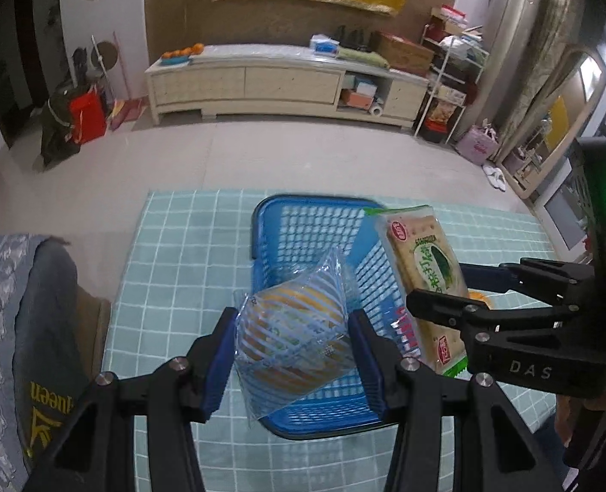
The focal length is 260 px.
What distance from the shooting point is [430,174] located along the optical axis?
1359 mm

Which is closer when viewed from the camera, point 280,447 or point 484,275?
point 484,275

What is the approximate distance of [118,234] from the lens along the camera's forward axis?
85.3cm

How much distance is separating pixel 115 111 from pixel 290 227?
1.68 meters

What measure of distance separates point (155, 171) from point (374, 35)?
1.55 m

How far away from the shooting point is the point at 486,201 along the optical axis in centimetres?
134.4

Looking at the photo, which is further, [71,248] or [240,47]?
[240,47]

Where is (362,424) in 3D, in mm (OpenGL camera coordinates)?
(51, -149, -179)

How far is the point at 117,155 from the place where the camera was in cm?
109.6

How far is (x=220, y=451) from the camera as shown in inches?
9.18

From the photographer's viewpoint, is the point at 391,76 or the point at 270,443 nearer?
the point at 270,443

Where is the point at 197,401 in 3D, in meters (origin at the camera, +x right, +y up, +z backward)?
(-0.030, -0.045, -0.062)

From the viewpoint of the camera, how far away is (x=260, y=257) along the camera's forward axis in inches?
10.19

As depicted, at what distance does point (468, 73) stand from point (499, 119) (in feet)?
1.64

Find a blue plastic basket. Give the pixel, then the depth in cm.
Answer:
(310, 231), 35.2 cm

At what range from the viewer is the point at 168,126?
1266 mm

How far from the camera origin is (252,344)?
110 mm

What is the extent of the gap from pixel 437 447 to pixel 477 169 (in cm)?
203.1

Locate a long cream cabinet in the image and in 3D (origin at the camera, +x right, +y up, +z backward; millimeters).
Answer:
(280,82), at (-114, 887, -1222)

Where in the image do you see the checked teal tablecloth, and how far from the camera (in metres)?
(186, 257), 0.378 metres
